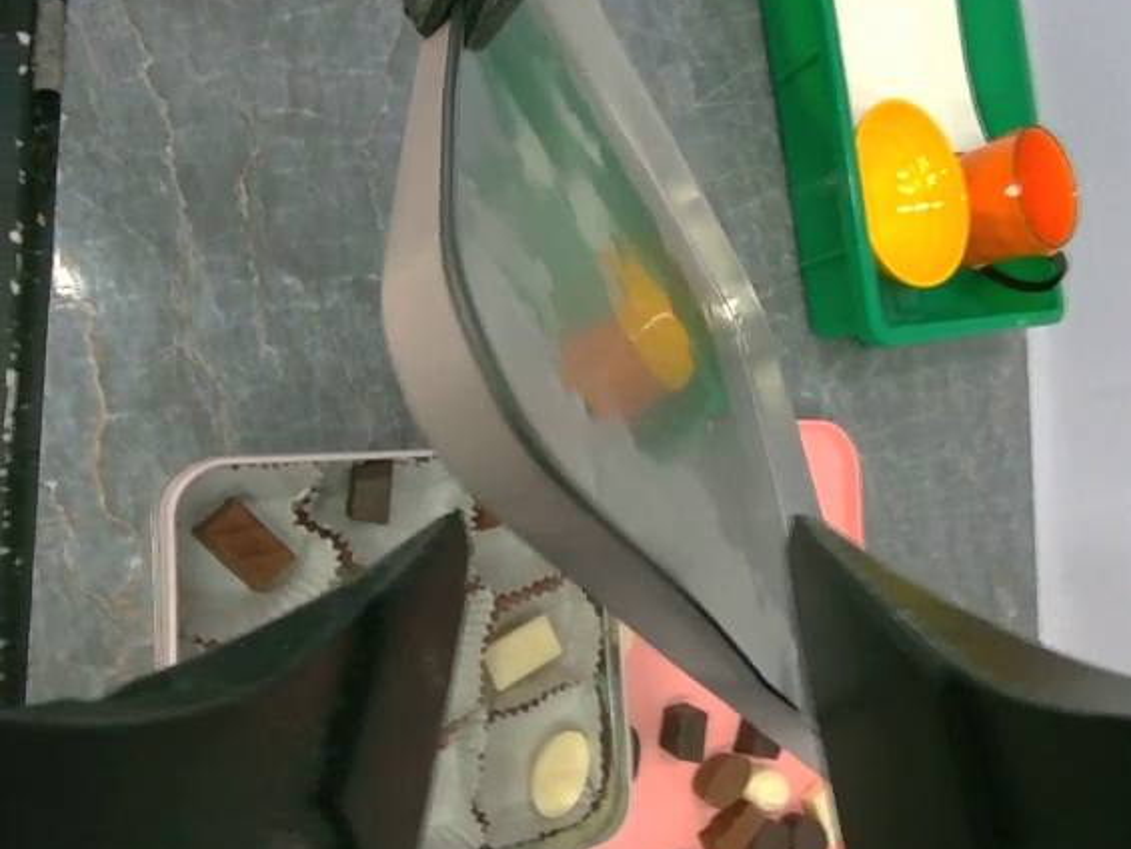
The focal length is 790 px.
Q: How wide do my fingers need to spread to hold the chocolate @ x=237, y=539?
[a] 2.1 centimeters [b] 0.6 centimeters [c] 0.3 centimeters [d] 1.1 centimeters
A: a
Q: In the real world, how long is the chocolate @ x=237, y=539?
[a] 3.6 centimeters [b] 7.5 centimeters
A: a
